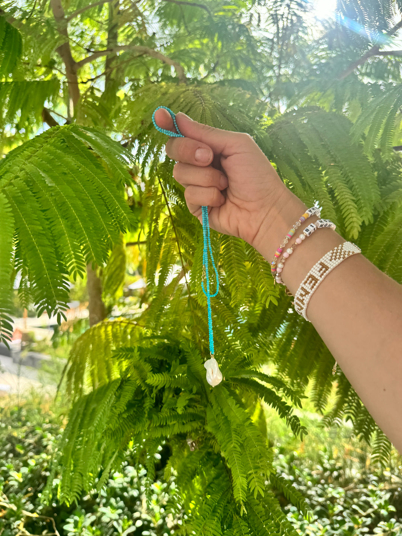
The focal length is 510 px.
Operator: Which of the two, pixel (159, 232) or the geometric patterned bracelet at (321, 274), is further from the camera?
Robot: pixel (159, 232)
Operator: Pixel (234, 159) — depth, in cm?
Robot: 40.2
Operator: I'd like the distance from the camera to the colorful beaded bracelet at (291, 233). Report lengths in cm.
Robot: 37.6
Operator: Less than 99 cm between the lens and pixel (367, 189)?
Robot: Yes
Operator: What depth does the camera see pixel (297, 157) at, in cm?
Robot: 45.0
